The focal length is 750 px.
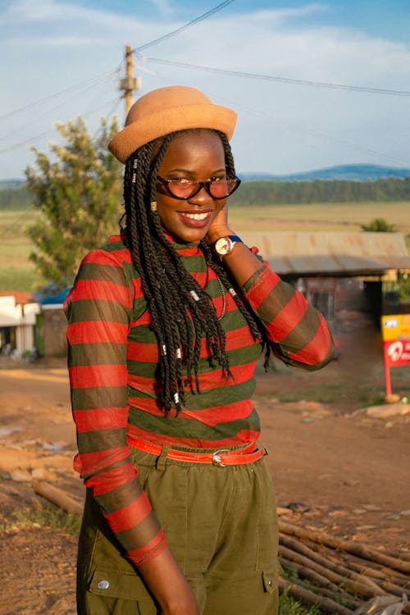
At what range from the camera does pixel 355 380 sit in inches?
664

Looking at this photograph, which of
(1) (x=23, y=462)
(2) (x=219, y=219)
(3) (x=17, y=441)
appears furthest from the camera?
(3) (x=17, y=441)

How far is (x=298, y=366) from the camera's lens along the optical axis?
204 cm

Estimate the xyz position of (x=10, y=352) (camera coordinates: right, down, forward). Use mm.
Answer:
(-6220, 1427, 23797)

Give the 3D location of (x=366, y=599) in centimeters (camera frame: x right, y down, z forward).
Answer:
(91, 165, 423)

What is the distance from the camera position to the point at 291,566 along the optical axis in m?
4.57

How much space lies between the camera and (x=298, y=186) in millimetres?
66625

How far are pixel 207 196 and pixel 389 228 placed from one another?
30.4 meters

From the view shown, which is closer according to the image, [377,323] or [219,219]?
[219,219]

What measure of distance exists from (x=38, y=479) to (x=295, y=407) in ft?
19.4

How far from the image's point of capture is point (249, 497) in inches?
73.6

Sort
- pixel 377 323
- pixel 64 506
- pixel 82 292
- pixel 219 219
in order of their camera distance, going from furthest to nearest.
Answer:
1. pixel 377 323
2. pixel 64 506
3. pixel 219 219
4. pixel 82 292

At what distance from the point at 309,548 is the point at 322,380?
12246 mm

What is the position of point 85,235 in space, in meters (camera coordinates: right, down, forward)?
(-3.75, -2.26, 23.44)

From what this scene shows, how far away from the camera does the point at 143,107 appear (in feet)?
6.18

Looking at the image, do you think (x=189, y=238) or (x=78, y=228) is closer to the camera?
(x=189, y=238)

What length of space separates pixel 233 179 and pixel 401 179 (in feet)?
172

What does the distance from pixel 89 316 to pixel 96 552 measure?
585 millimetres

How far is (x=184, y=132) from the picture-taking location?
1854mm

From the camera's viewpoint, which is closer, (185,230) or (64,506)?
(185,230)

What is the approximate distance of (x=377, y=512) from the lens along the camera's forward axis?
6.66 m

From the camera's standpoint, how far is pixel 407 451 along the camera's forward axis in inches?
353

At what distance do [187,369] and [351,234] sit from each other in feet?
70.2
